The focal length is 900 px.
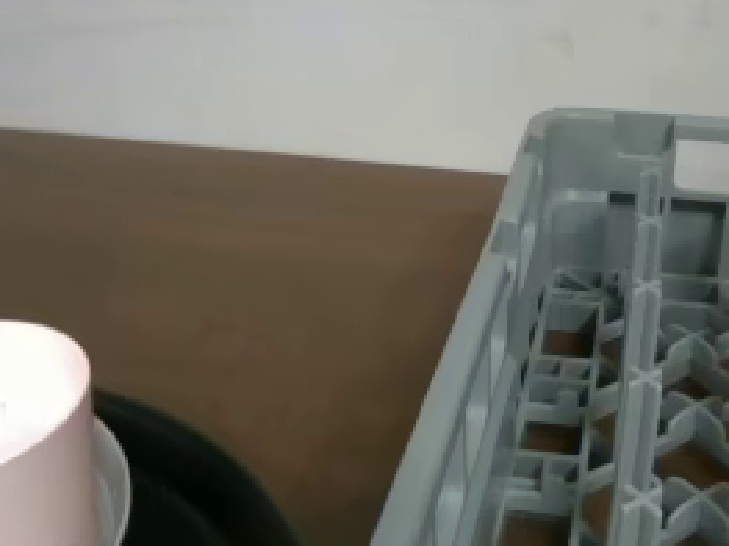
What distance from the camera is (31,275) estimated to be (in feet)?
1.76

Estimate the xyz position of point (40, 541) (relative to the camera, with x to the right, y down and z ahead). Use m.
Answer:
(-0.084, 0.072, 0.257)

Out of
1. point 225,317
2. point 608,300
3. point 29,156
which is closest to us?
point 608,300

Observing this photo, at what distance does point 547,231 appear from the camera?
1.452ft

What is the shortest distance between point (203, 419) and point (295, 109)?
31.0 centimetres

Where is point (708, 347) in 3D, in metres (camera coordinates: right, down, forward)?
(0.159, 0.035, 0.398)

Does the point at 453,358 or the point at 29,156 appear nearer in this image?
the point at 453,358

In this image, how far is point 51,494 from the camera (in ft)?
0.84

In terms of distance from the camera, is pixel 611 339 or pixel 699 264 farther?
pixel 699 264

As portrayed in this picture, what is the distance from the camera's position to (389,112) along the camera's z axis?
63.8 cm

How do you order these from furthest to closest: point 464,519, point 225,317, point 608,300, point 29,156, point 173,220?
1. point 29,156
2. point 173,220
3. point 225,317
4. point 608,300
5. point 464,519

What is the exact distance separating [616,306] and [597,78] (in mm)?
205

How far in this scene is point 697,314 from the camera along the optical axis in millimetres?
432

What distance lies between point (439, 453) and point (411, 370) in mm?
211

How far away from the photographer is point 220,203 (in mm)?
608

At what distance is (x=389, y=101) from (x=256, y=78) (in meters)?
0.10

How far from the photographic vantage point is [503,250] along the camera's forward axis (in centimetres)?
31.7

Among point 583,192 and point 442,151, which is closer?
point 583,192

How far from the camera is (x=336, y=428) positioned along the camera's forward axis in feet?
1.31

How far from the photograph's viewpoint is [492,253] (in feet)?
1.02

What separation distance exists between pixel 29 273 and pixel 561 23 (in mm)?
352

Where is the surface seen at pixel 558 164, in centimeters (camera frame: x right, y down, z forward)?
(9.7, -5.4, 43.9)

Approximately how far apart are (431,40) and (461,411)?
41.2 centimetres
